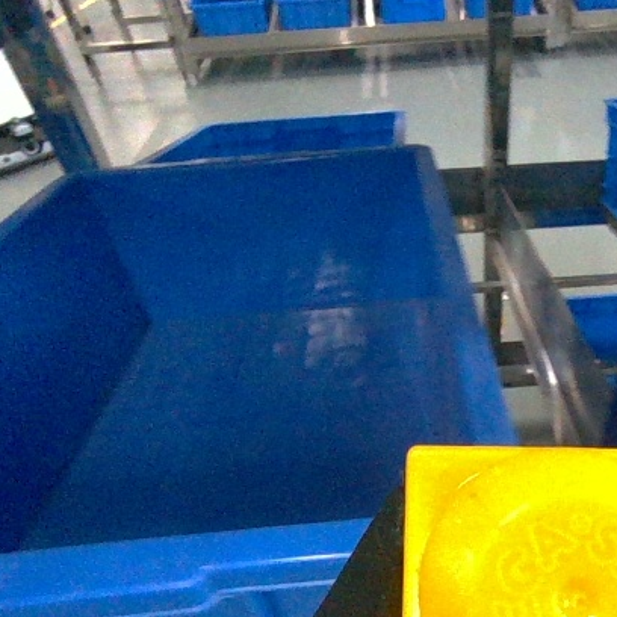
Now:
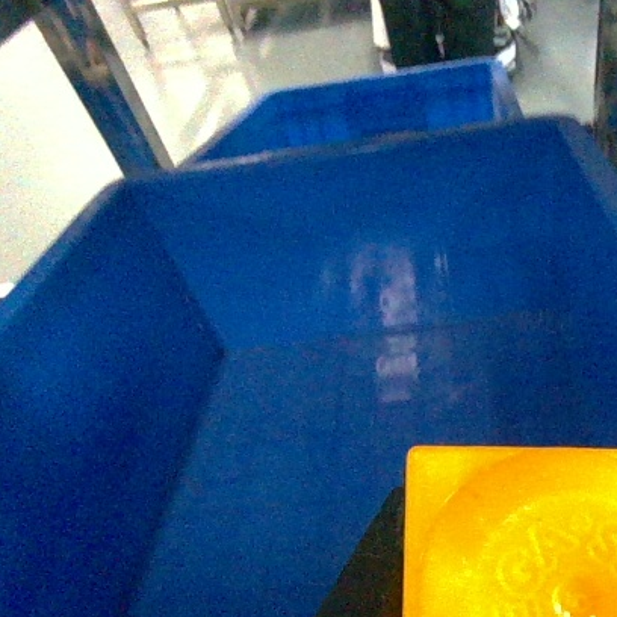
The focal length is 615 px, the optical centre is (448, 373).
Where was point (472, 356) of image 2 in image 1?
[354, 330]
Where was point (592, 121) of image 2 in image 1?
[482, 166]
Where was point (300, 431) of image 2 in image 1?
[208, 380]
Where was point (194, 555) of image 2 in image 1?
[110, 462]
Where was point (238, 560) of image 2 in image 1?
[146, 464]
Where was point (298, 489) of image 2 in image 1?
[201, 418]
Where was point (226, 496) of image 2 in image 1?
[141, 423]
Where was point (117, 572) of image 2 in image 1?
[45, 465]
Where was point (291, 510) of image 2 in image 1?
[194, 432]
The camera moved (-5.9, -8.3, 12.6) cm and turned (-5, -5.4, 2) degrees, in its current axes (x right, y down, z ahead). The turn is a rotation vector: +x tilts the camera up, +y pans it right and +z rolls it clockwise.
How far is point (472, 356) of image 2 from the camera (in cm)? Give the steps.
Match in image 1: (354, 330)
Lens distortion: small
With the camera's turn undone = (354, 330) rotated by (5, 5.4, -2) degrees = (410, 279)
Shift in y = 279 - 356 = -77 px
Pixels from centre = 279 - 373 = -94 px
Depth = (focal length * move down - pixels from centre * move ahead) / shift = (615 * (-8.3) - (-94) * 12.6) / (-77) = (-5104.5 - (-1184.4)) / (-77) = -3920.1 / (-77) = 50.9 cm
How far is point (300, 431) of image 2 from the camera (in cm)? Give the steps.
Match in image 1: (208, 380)
Lens distortion: small
With the camera's turn undone = (208, 380) rotated by (5, 5.4, -2) degrees = (272, 334)
Shift in y = 334 - 431 = -97 px
Pixels from centre = 334 - 373 = -39 px
Depth = (focal length * move down - pixels from centre * move ahead) / shift = (615 * (-8.3) - (-39) * 12.6) / (-97) = (-5104.5 - (-491.4)) / (-97) = -4613.1 / (-97) = 47.6 cm
